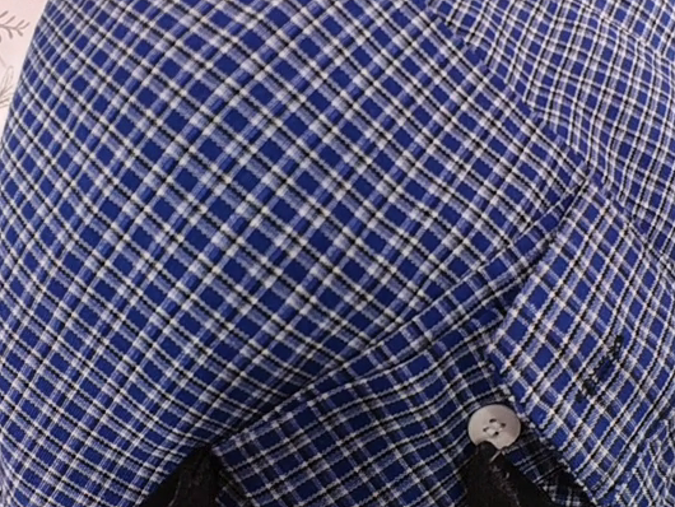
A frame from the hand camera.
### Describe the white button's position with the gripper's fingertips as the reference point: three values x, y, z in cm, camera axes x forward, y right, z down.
-0.5, 3.5, -1.2

